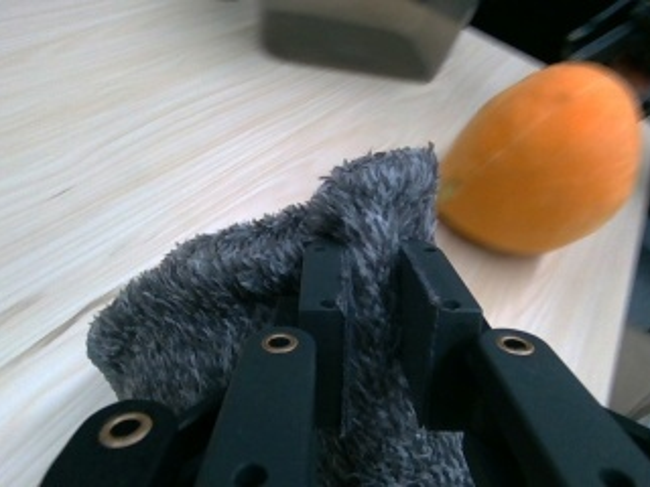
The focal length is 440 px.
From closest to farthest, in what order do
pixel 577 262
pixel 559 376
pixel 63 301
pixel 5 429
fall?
pixel 559 376 → pixel 5 429 → pixel 63 301 → pixel 577 262

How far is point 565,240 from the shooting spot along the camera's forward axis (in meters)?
0.29

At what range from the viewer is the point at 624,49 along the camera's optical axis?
33.1 centimetres

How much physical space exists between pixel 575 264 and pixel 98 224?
0.34 metres

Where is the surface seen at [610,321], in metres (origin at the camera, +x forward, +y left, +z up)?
(0.309, -0.204, -0.056)

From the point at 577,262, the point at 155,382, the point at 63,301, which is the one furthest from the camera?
the point at 577,262

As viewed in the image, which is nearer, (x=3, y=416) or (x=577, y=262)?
(x=3, y=416)

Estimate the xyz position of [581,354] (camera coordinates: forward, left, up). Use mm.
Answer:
(285, -169, -73)

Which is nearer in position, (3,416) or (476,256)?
(3,416)

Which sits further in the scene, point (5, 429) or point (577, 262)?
point (577, 262)

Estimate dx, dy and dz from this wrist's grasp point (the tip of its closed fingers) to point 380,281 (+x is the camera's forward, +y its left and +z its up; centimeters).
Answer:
(-1.9, -0.1, -0.1)

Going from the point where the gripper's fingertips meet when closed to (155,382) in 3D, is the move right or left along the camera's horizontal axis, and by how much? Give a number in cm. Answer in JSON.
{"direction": "left", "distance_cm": 5.0}

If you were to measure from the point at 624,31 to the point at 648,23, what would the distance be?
16 millimetres

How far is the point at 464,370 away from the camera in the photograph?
0.244 feet

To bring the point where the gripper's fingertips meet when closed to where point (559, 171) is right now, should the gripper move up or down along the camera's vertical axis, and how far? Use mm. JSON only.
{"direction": "up", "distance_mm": 50}

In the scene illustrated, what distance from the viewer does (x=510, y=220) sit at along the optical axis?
29.0 centimetres

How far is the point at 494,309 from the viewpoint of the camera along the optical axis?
293 millimetres

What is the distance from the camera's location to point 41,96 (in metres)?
0.33

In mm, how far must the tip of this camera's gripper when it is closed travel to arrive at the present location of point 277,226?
26

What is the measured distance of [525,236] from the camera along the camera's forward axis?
0.30 m

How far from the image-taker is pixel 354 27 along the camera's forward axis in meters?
0.42

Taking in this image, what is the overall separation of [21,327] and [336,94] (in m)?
0.32

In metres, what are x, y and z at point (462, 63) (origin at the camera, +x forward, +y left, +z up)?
(0.536, -0.168, 0.220)

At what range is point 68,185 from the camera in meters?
0.28

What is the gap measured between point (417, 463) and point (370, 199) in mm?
56

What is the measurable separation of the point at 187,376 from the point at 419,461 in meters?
0.05

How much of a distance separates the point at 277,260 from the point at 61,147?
0.898 feet
